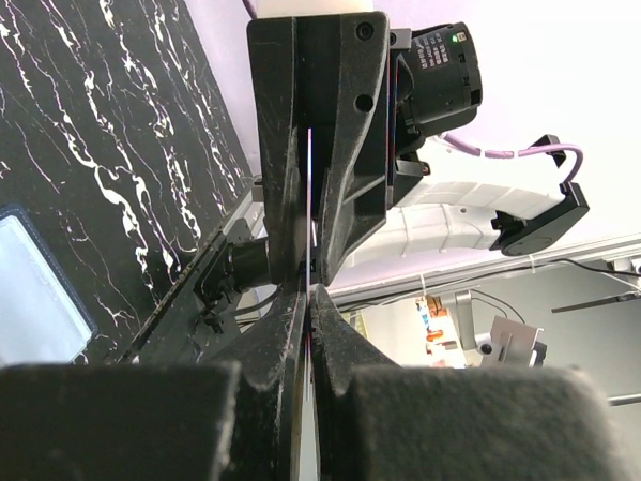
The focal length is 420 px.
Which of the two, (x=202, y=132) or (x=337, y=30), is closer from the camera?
(x=337, y=30)

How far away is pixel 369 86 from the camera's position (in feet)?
0.58

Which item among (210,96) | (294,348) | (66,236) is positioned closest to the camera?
(294,348)

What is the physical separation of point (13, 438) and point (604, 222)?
36.13 inches

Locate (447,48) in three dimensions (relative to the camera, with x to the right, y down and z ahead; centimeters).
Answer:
(7.9, -11.9, 26.1)

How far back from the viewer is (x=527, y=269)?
0.79m

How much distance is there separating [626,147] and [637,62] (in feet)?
0.44

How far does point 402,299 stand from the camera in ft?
2.77

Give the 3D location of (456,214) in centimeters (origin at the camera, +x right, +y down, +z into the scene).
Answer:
(16.0, -3.0, 49.6)

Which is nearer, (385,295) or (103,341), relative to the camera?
(103,341)

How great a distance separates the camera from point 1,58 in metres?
0.28

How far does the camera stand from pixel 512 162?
410mm

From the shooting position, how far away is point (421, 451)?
1.18 inches

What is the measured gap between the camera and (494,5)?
63.7 centimetres

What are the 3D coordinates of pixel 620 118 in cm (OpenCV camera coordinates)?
(50.0, -20.4, 70.0)

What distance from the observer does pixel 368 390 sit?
0.03 metres

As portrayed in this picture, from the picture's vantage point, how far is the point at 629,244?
75.6cm

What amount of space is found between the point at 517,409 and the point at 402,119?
280mm

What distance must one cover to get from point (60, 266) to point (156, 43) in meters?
0.34

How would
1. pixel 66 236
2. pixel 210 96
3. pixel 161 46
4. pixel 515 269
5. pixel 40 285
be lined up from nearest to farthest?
1. pixel 40 285
2. pixel 66 236
3. pixel 161 46
4. pixel 210 96
5. pixel 515 269

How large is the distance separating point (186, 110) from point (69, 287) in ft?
1.07

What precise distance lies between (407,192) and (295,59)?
208mm

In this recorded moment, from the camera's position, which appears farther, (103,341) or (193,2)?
(193,2)
